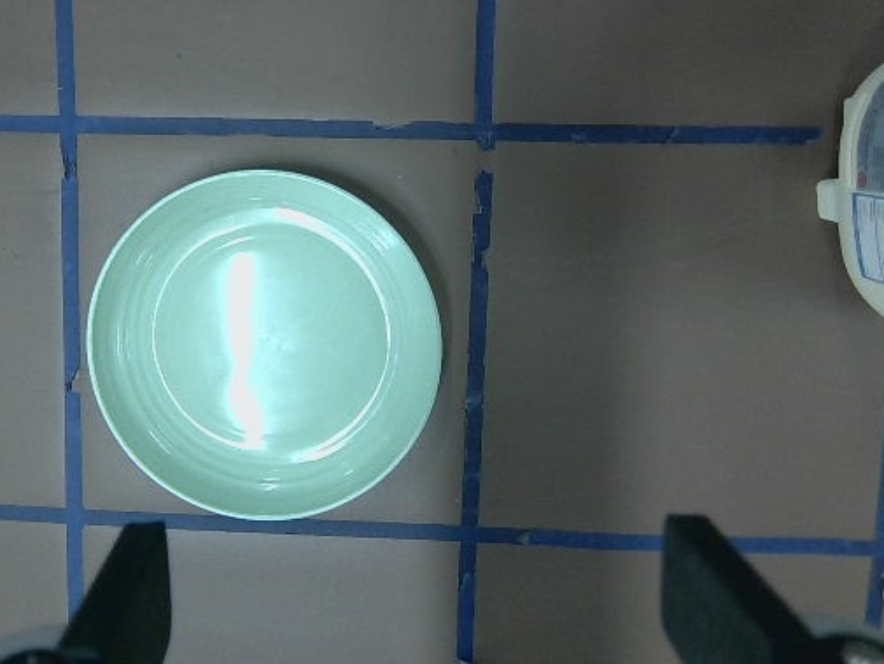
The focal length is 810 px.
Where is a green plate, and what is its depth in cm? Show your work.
Position in the image: (261, 344)
Edges: (86, 345), (442, 345)
Apparent size = 442 - 86 = 356 px
Physical size: about 20.9 cm
Distance = focal length * physical size / apparent size = 810 * 20.9 / 356 = 47.6 cm
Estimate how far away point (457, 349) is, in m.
0.483
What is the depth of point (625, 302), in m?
0.474
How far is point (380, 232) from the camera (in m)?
0.467
